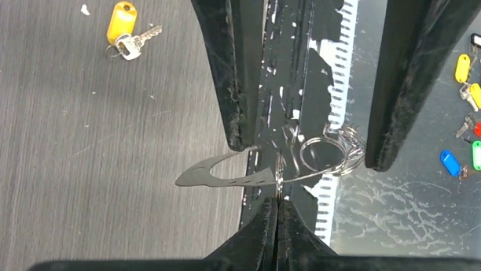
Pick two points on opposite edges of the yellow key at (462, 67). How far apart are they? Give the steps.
Actual size ~ 5.0 cm
Endpoints: (460, 83), (465, 54)
Apparent size = sqrt((465 - 460)**2 + (83 - 54)**2) = 29 px
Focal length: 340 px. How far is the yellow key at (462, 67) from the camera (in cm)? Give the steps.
Distance = focal length * actual size / apparent size = 340 * 5.0 / 29 = 58.6 cm
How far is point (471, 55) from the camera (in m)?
0.560
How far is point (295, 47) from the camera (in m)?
0.434
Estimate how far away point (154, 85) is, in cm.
36.8
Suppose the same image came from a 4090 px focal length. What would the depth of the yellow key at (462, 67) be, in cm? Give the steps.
Distance = focal length * actual size / apparent size = 4090 * 5.0 / 29 = 705.2 cm
